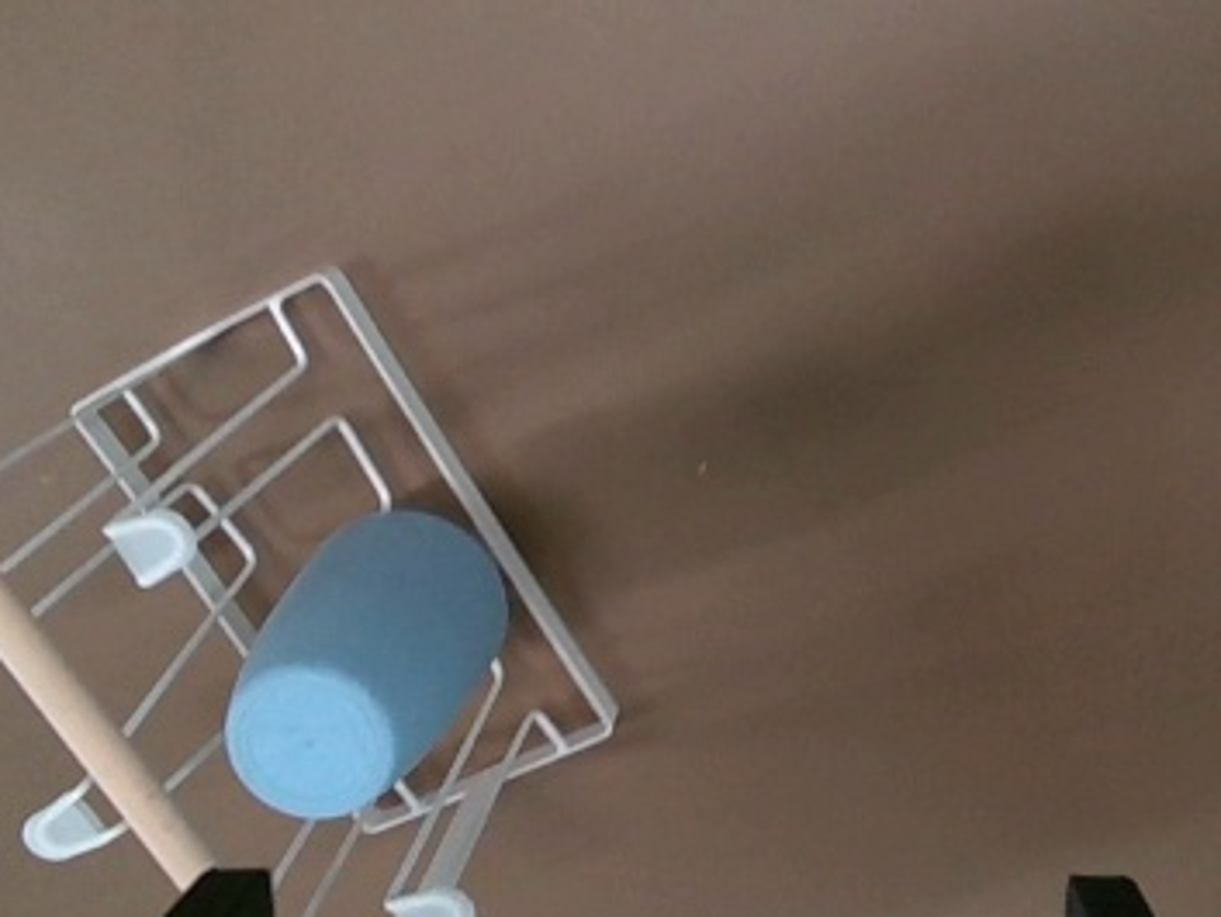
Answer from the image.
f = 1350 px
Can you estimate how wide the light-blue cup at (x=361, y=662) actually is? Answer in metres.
roughly 0.075 metres
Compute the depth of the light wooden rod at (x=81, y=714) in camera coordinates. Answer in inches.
It's roughly 15.5 inches from the lens.
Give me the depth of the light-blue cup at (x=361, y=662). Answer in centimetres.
Looks like 43.1 centimetres.
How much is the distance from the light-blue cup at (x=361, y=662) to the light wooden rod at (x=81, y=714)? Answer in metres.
Roughly 0.082 metres.
